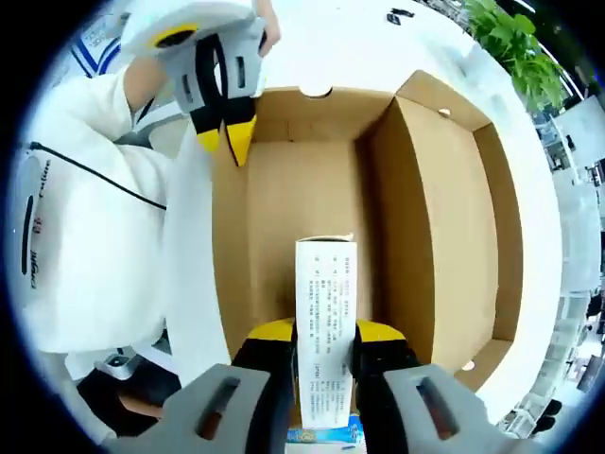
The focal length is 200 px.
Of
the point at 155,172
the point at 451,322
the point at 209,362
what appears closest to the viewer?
the point at 451,322

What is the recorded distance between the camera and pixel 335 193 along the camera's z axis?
0.222m

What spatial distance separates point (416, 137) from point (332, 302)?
5.85 inches

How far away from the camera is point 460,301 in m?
0.138

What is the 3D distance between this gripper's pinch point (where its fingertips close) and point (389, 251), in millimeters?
100

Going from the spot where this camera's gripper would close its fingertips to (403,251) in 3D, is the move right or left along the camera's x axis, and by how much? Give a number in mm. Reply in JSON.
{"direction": "right", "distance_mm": 67}

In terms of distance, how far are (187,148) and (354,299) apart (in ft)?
0.895

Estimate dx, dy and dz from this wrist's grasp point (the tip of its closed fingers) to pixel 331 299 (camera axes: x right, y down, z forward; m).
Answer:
(-0.006, -0.025, -0.044)

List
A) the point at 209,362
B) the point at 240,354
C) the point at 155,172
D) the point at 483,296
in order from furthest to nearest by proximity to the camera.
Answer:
1. the point at 155,172
2. the point at 209,362
3. the point at 483,296
4. the point at 240,354

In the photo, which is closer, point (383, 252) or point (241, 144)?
point (241, 144)

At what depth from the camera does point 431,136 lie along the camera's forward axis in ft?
0.498

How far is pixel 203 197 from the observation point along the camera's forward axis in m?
0.206

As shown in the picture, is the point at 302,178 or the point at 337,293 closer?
the point at 337,293

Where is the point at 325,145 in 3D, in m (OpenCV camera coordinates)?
(0.009, -0.104, 0.228)

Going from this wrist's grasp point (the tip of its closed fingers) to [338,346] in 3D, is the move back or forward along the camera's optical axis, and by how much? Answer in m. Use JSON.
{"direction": "back", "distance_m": 0.047}

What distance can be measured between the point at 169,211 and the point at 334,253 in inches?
8.93

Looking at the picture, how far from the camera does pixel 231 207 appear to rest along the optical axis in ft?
0.510

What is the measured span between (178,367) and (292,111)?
34.3 cm

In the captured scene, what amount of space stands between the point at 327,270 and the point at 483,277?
7.56 inches

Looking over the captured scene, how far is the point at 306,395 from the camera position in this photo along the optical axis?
3.04 inches

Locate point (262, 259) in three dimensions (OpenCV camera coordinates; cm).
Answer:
(-5.9, 3.1, 20.4)

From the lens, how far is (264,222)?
0.210 m

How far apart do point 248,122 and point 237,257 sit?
114mm

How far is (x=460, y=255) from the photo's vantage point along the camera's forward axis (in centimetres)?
14.3

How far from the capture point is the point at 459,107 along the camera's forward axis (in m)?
0.150

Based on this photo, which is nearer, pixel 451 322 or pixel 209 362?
pixel 451 322

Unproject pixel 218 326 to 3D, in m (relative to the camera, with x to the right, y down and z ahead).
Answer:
(-0.114, 0.111, 0.189)
